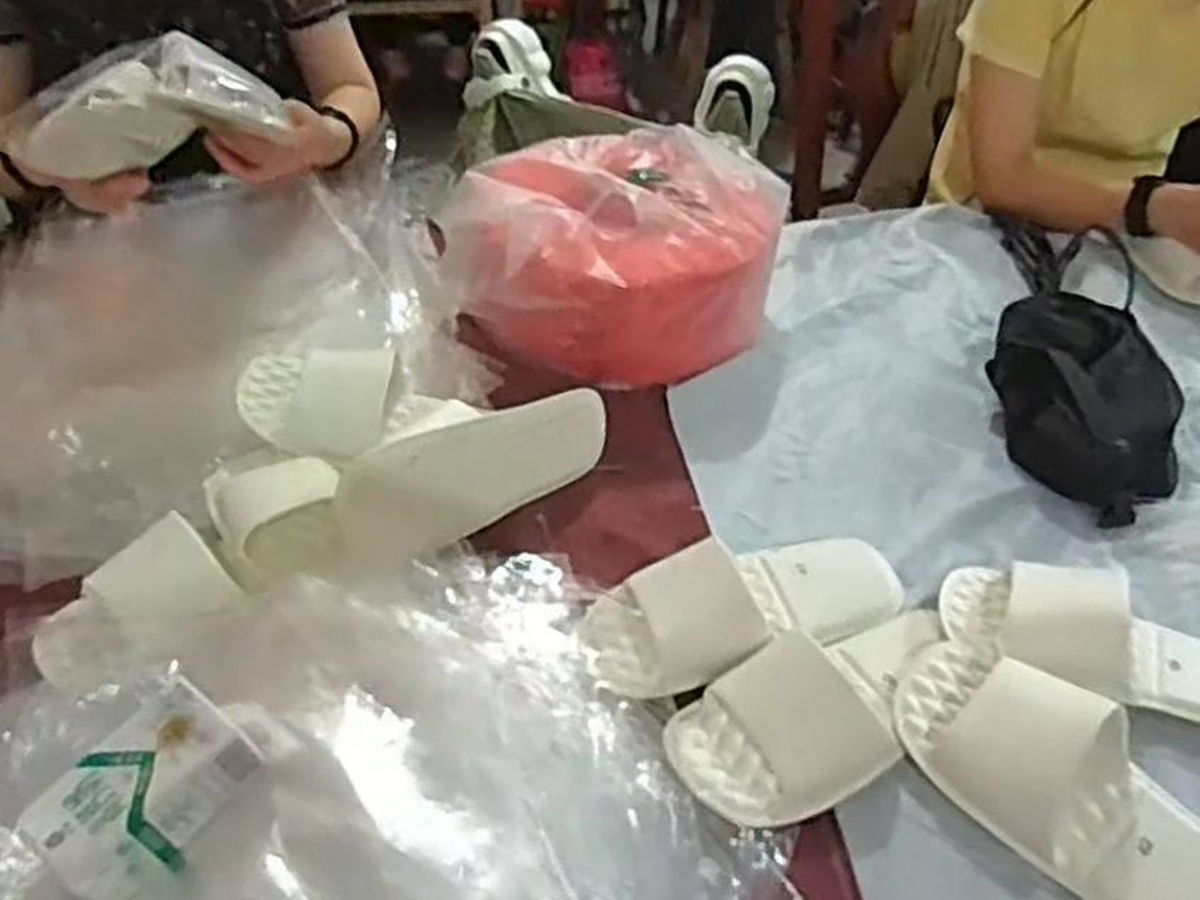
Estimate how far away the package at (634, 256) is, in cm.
93.5
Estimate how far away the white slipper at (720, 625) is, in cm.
66.7
